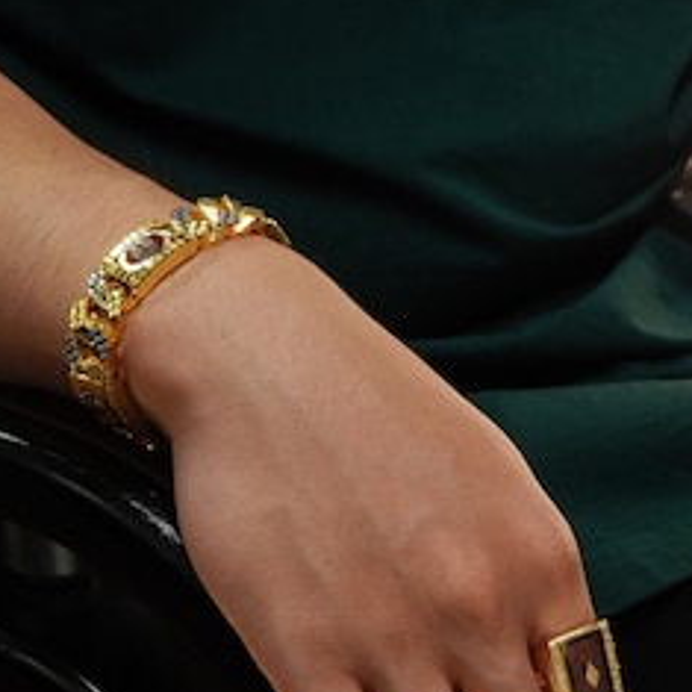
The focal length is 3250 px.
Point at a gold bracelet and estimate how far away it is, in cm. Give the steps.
Location: (133, 290)
Edges: (75, 396), (222, 195)
Size in the image = sqrt((222 - 75)**2 + (396 - 195)**2) = 249 px
Physical size ~ 6.0 cm
Distance from the camera = focal length * physical size / size in the image = 3250 * 6.0 / 249 = 78.3 cm
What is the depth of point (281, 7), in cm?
99.3
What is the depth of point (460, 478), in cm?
76.2
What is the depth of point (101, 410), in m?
0.791
